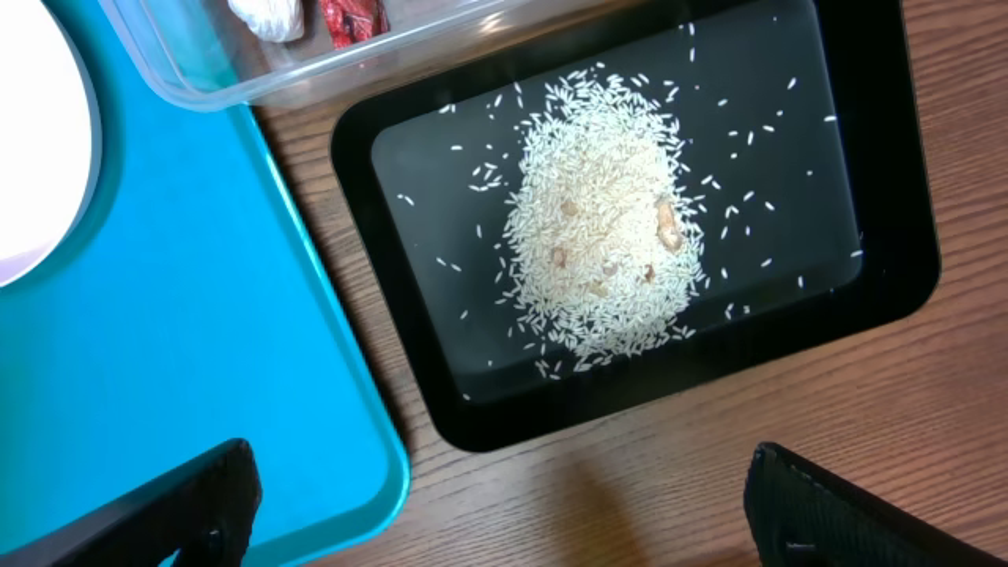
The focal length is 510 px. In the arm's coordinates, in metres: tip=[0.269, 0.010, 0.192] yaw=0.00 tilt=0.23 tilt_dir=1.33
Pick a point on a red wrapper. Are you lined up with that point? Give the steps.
Red wrapper: pixel (355, 25)
Spot straight below the gripper: (481, 270)
Error right in the image ≈ -0.062 m
Error up in the image ≈ 0.124 m
Image right, in the arm's axes = (cos(yaw), sin(yaw)) = (cos(0.00), sin(0.00)) = (1.000, 0.000)
Image up, in the arm's axes = (-sin(yaw), cos(yaw)) = (0.000, 1.000)
Move = error right * image right + error up * image up = -0.062 * (1.000, 0.000) + 0.124 * (0.000, 1.000) = (-0.062, 0.124) m
New position = tip + move = (0.269, 0.010) + (-0.062, 0.124) = (0.207, 0.134) m
Distance to move = sqrt((-0.062)^2 + 0.124^2) = 0.139 m
Lined up (within 0.02 m)? 0.139 >= 0.02, so no
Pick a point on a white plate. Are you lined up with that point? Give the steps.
White plate: pixel (51, 131)
Spot straight below the gripper: (481, 270)
Error right in the image ≈ -0.223 m
Error up in the image ≈ 0.074 m
Image right, in the arm's axes = (cos(yaw), sin(yaw)) = (cos(0.00), sin(0.00)) = (1.000, 0.000)
Image up, in the arm's axes = (-sin(yaw), cos(yaw)) = (0.000, 1.000)
Move = error right * image right + error up * image up = -0.223 * (1.000, 0.000) + 0.074 * (0.000, 1.000) = (-0.223, 0.074) m
New position = tip + move = (0.269, 0.010) + (-0.223, 0.074) = (0.046, 0.084) m
Distance to move = sqrt((-0.223)^2 + 0.074^2) = 0.235 m
Lined up (within 0.02 m)? 0.235 >= 0.02, so no
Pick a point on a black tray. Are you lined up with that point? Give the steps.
Black tray: pixel (852, 210)
Spot straight below the gripper: (481, 270)
Error right in the image ≈ 0.210 m
Error up in the image ≈ 0.035 m
Image right, in the arm's axes = (cos(yaw), sin(yaw)) = (cos(0.00), sin(0.00)) = (1.000, 0.000)
Image up, in the arm's axes = (-sin(yaw), cos(yaw)) = (0.000, 1.000)
Move = error right * image right + error up * image up = 0.210 * (1.000, 0.000) + 0.035 * (0.000, 1.000) = (0.210, 0.035) m
New position = tip + move = (0.269, 0.010) + (0.210, 0.035) = (0.479, 0.045) m
Distance to move = sqrt(0.210^2 + 0.035^2) = 0.213 m
Lined up (within 0.02 m)? 0.213 >= 0.02, so no
